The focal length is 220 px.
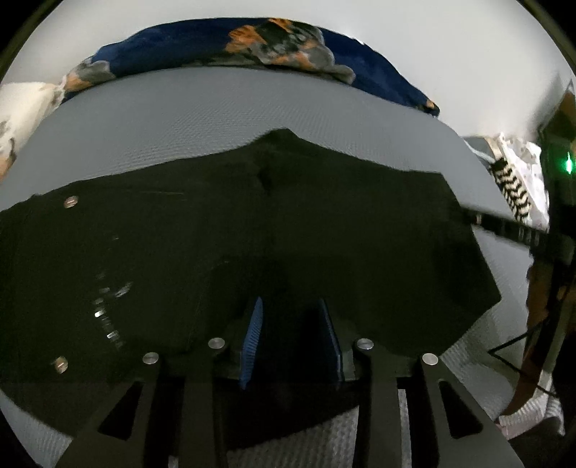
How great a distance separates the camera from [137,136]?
0.606ft

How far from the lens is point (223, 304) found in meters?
0.13

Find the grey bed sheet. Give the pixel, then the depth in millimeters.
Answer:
(216, 118), 224 millimeters

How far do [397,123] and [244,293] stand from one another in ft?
1.42

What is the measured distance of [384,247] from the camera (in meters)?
0.18

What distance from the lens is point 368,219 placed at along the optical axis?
18.9cm

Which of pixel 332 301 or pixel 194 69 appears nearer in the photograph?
pixel 332 301

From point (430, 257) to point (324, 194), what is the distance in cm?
12.4

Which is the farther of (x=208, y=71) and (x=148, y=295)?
(x=208, y=71)

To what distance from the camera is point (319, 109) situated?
291mm

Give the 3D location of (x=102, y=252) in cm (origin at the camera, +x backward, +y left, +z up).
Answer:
(-11.5, 12.8, -0.6)

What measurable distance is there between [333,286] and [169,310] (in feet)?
0.36

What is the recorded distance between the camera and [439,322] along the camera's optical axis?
6.02 inches

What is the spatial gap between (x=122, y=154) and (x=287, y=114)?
20.9 centimetres

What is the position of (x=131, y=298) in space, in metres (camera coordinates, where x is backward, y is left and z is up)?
(-0.110, 0.096, -0.035)

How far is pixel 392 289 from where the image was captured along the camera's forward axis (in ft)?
0.52

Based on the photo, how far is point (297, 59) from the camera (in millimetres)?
334

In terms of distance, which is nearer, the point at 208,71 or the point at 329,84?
the point at 208,71
